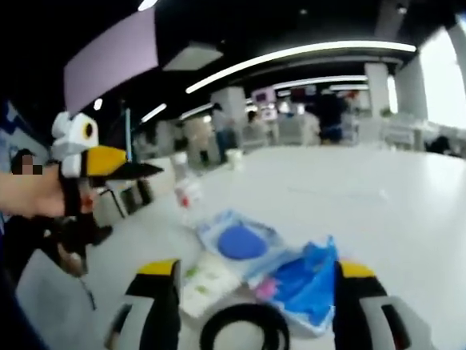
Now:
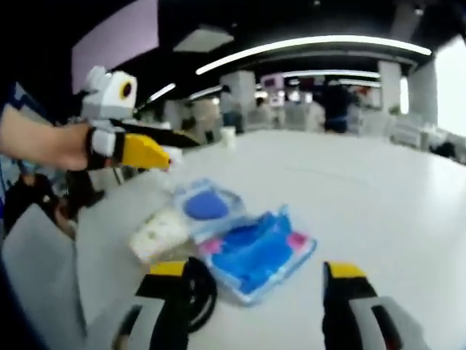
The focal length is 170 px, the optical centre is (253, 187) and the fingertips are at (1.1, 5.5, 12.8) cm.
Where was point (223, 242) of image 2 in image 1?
[277, 282]
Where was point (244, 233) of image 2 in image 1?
[293, 268]
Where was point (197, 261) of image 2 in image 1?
[259, 307]
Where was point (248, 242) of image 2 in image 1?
[302, 277]
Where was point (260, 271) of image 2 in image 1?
[320, 302]
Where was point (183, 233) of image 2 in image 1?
[235, 280]
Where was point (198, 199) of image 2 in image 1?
[229, 235]
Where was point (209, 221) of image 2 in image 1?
[251, 260]
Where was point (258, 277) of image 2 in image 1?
[320, 308]
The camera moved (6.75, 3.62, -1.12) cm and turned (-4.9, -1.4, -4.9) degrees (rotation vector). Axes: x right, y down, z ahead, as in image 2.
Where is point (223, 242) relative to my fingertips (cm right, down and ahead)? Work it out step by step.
Match in image 1: (277, 282)
Lens distortion: large, but it has little effect on this depth
Corrected for the turn = (277, 282) rotated by (4.9, 1.4, 4.9) degrees = (273, 266)
Disparity in x = 273 - 223 = 50 px
Pixels from centre = 273 - 253 = 20 px
Depth = (focal length * move right - pixels from centre * move ahead) / disparity = (170 * 6.75 - 20 * (-1.12)) / 50 = (1147.5 - (-22.4)) / 50 = 1169.9 / 50 = 23.4 cm
Right of the camera ~ -4.4 cm
Down from the camera ~ 7.9 cm
From the fingertips = (right, down, depth) - fingertips = (-4.4, 7.9, 23.4) - (1.1, 5.5, 12.8) = (-5.5, 2.4, 10.6) cm
Between the fingers? no
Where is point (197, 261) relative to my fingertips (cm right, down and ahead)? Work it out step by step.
Match in image 1: (259, 307)
Lens distortion: too large to triangulate
Depth ~ 19.1 cm
Right of the camera ~ -7.1 cm
Down from the camera ~ 9.3 cm
From the fingertips = (right, down, depth) - fingertips = (-7.1, 9.3, 19.1) - (1.1, 5.5, 12.8) = (-8.2, 3.8, 6.3) cm
Between the fingers? no
